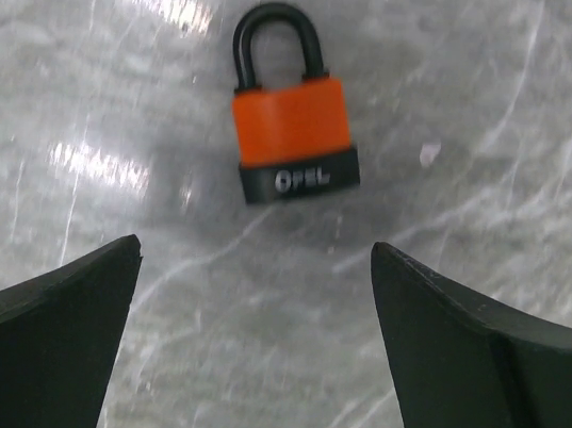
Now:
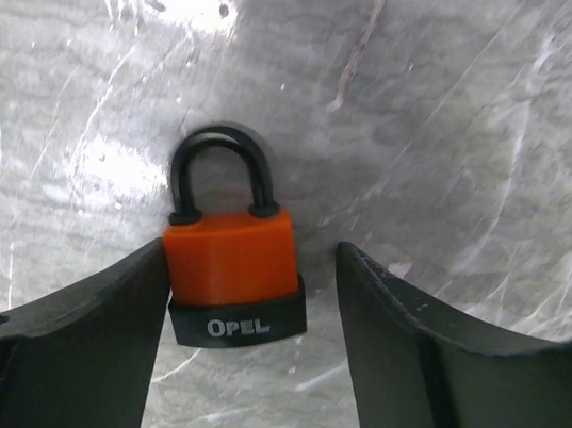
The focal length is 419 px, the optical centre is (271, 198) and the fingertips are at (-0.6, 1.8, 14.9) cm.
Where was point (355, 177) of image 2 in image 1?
[400, 61]
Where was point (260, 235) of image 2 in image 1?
[317, 94]
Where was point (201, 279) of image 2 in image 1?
[268, 138]
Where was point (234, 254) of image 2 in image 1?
[296, 112]
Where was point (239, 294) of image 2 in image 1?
[301, 149]
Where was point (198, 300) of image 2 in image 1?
[266, 158]
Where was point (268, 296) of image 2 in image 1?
[327, 151]
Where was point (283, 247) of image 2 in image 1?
[337, 106]
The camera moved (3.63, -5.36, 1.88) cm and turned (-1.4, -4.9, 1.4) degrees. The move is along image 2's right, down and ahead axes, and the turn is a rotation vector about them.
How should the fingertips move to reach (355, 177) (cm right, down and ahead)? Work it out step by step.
In image 1: (400, 61)
Lens distortion: small
With the camera's turn undone = (400, 61) rotated by (1.4, 4.9, -1.4) degrees = (438, 41)
Disparity in y = 41 - 177 = -136 px
Pixels from centre = 41 - 198 = -157 px
Depth = (focal length · move down - pixels from centre · move ahead) / disparity = (419 · (-5.36) - (-157) · 1.88) / (-136) = (-2245.84 - (-295.16)) / (-136) = -1950.68 / (-136) = 14.3 cm
Right of the camera = (x - centre x) · depth / focal length = (355 - 271) · 14.3 / 419 = 2.9 cm
Down from the camera = (y - centre y) · depth / focal length = (177 - 198) · 14.3 / 419 = -0.7 cm
From the fingertips = (right, down, depth) - fingertips = (2.9, -0.7, 14.3) - (-0.6, 1.8, 14.9) = (3.5, -2.5, -0.6) cm
Between the fingers? no
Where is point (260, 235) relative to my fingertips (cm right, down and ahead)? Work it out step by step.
In image 1: (317, 94)
Lens distortion: small
With the camera's turn undone = (317, 94) rotated by (1.4, 4.9, -1.4) degrees = (351, 80)
Disparity in y = 80 - 235 = -155 px
Pixels from centre = 80 - 198 = -118 px
Depth = (focal length · move down - pixels from centre · move ahead) / disparity = (419 · (-5.36) - (-118) · 1.88) / (-155) = (-2245.84 - (-221.84)) / (-155) = -2024 / (-155) = 13.1 cm
Right of the camera = (x - centre x) · depth / focal length = (260 - 271) · 13.1 / 419 = -0.3 cm
Down from the camera = (y - centre y) · depth / focal length = (235 - 198) · 13.1 / 419 = 1.2 cm
From the fingertips = (right, down, depth) - fingertips = (-0.3, 1.2, 13.1) - (-0.6, 1.8, 14.9) = (0.3, -0.6, -1.8) cm
Between the fingers? maybe
